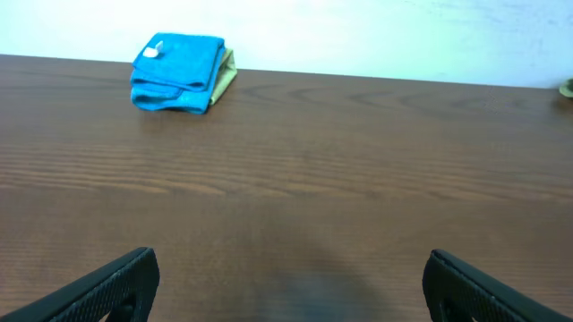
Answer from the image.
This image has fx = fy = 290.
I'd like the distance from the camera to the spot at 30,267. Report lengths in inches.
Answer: The camera is 9.5 inches from the spot at 30,267.
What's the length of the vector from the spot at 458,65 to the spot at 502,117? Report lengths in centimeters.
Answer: Estimated: 16.5 centimeters.
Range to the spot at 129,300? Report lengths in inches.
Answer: Roughly 3.2 inches from the viewpoint.
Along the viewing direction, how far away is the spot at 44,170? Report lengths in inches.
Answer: Roughly 12.9 inches.
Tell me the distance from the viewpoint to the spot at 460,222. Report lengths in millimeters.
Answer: Somewhere near 318 millimeters.
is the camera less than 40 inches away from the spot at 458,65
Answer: yes
